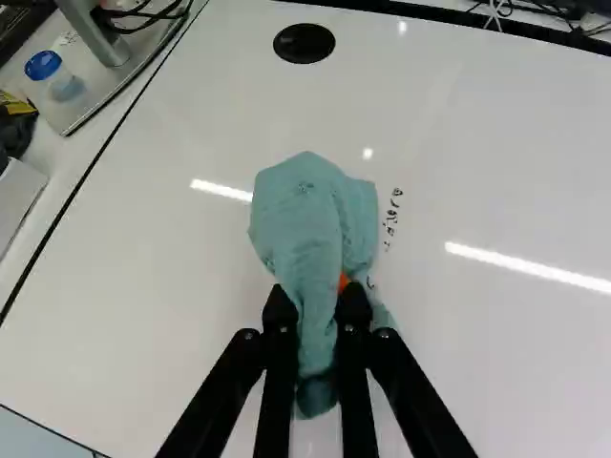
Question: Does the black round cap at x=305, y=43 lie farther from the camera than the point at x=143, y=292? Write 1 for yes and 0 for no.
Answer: 1

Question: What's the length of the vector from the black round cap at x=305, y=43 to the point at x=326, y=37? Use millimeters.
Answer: About 31 mm

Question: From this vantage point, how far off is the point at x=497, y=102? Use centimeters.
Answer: About 26.7 cm

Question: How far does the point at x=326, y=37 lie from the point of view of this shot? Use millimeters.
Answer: About 312 mm

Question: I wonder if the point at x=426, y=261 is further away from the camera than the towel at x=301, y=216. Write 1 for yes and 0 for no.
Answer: 1

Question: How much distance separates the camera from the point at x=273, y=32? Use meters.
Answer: About 0.319 m

